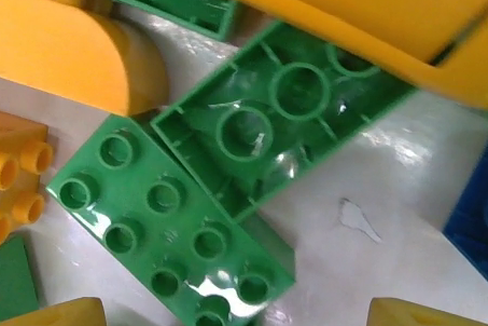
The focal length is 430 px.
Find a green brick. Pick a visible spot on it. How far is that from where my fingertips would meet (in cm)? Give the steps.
Where the fingertips would meet: pixel (236, 319), depth ≈ 9.3 cm
Green brick: pixel (280, 106), depth ≈ 9.7 cm
Ahead = object depth - fingertip depth = 9.7 - 9.3 = 0.4 cm
Right of the fingertips ≈ 1.0 cm
Down from the fingertips ≈ -4.7 cm
Total distance = √(ahead² + right² + down²) = √(0.4² + 1.0² + (-4.7)²) = 4.8 cm
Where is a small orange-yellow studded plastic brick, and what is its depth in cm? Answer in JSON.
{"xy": [4, 22], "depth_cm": 9.0}
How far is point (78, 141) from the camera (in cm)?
12.8
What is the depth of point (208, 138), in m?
0.10
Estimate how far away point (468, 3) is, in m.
0.07
